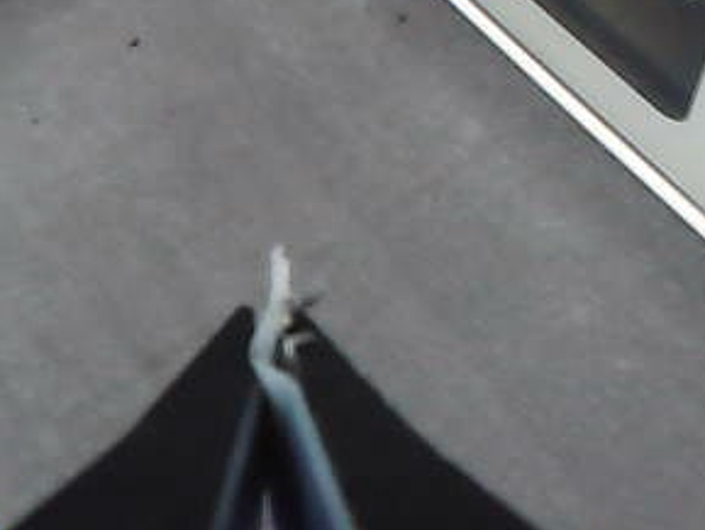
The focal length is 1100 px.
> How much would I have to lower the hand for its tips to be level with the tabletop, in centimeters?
28.0 cm
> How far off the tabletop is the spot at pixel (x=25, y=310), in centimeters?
0.0 cm
